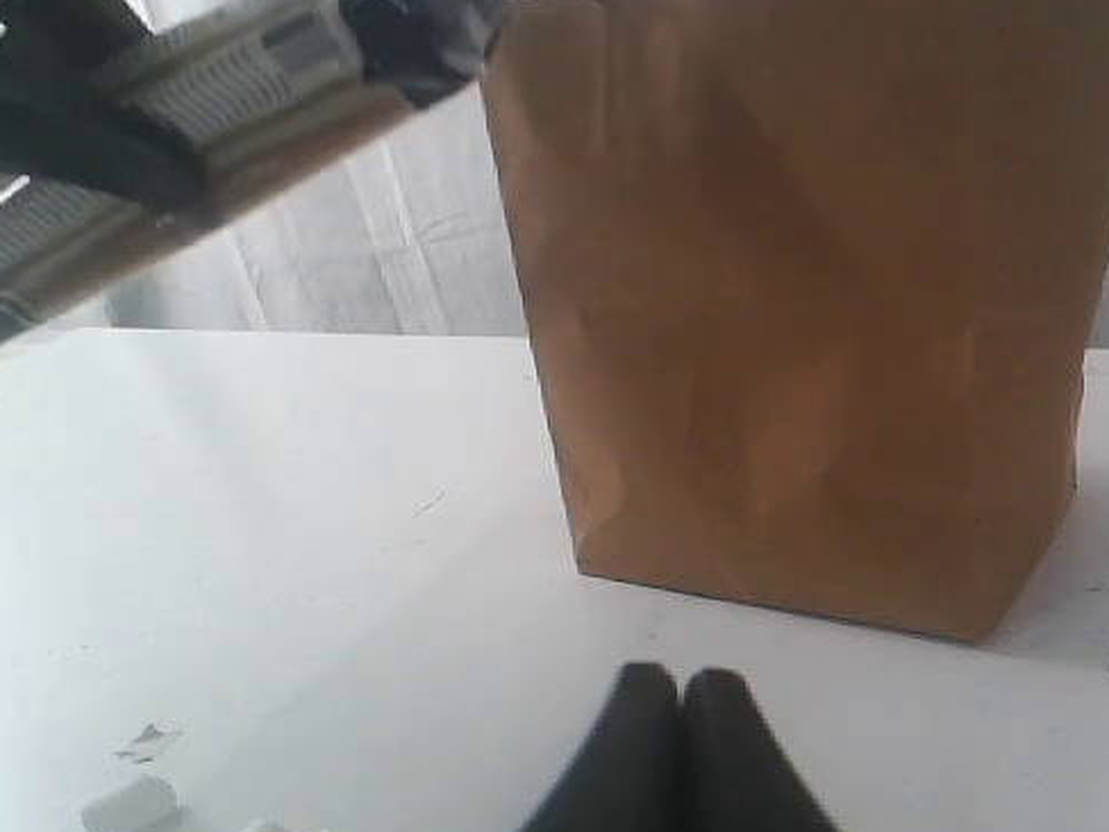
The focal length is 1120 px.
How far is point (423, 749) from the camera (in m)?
0.48
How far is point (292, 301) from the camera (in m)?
1.24
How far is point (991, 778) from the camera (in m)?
0.40
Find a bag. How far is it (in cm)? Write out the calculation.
Pixel: (832, 271)
Edge pixels: (502, 197), (1097, 304)
Size in the image = √((1097 − 502)² + (304 − 197)²) = 605 px
True size ≈ 25.2 cm
Depth = focal length × true size ÷ size in the image = 1120 × 25.2 ÷ 605 = 46.7 cm
